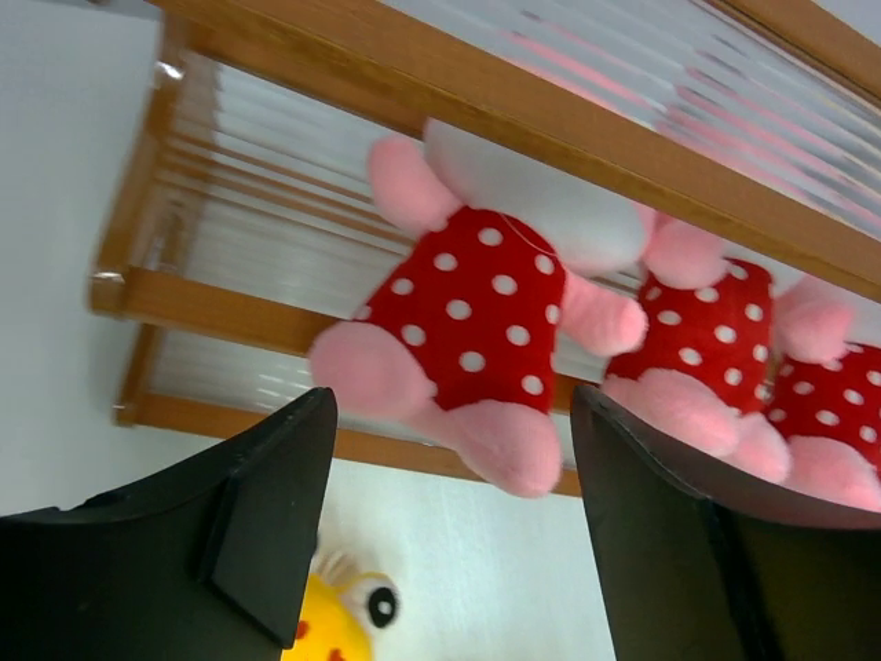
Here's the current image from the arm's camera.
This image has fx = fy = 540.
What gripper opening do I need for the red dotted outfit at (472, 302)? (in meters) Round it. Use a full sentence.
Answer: To fit around the red dotted outfit at (472, 302), the fingers should spread 0.08 meters.
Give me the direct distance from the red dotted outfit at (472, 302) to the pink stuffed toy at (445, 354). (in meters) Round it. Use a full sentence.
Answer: The straight-line distance between the red dotted outfit at (472, 302) and the pink stuffed toy at (445, 354) is 0.02 meters.
